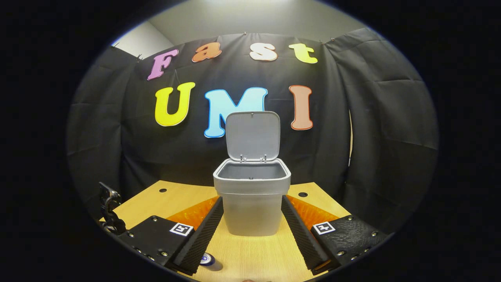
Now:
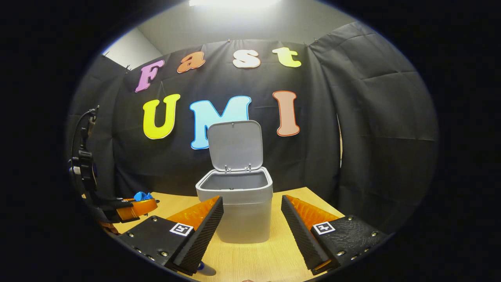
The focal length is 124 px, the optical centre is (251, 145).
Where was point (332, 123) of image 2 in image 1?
[344, 121]
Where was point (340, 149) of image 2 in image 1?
[350, 147]
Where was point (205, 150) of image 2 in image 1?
[219, 139]
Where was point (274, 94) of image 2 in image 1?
[290, 88]
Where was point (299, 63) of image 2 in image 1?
[315, 60]
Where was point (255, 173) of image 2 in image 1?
[270, 164]
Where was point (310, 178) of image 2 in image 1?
[319, 173]
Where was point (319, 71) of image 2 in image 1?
[335, 70]
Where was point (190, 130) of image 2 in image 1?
[204, 118]
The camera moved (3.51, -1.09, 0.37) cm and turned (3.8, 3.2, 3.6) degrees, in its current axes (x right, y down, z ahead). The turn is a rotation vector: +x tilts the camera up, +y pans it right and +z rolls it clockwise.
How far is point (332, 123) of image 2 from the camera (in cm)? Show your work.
Same point in image 1: (344, 121)
Lens distortion: too large to triangulate
Depth by eye ≈ 65.9 cm
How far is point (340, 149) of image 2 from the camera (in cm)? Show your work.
Same point in image 1: (350, 147)
Lens distortion: too large to triangulate
Depth by eye ≈ 66.6 cm
